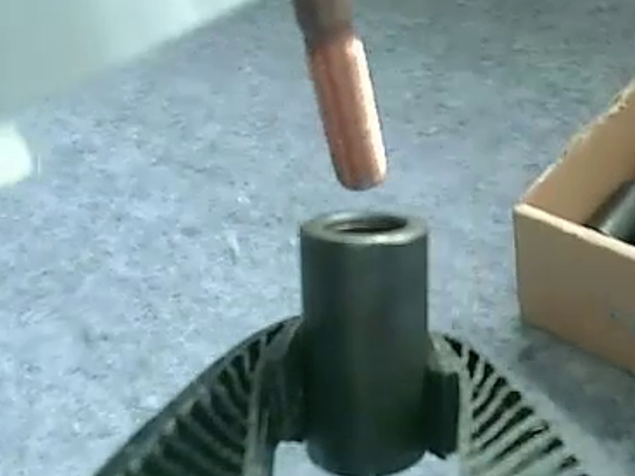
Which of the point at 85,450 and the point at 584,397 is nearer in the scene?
the point at 584,397

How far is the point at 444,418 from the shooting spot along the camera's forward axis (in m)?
0.11

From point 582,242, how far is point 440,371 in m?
0.13

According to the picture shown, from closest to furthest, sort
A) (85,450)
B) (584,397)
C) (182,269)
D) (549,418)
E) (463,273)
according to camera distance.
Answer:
(549,418), (584,397), (85,450), (463,273), (182,269)

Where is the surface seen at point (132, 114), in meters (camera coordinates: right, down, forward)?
(-0.099, -0.067, 0.434)

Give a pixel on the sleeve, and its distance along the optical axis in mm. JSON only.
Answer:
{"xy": [364, 337], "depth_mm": 108}

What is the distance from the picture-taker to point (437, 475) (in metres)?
0.23

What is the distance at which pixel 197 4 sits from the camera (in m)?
0.08

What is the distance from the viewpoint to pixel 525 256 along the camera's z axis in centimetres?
24.8

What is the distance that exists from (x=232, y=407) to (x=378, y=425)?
0.02 m

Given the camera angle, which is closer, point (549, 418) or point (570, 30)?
point (549, 418)

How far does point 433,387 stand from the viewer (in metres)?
0.11

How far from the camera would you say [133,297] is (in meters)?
0.32

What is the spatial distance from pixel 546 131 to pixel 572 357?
0.14 metres

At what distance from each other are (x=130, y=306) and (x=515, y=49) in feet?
0.81

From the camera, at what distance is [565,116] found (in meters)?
0.36

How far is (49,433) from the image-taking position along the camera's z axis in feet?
0.91

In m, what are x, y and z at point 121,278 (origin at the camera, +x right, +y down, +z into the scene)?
(-0.078, 0.016, 0.331)
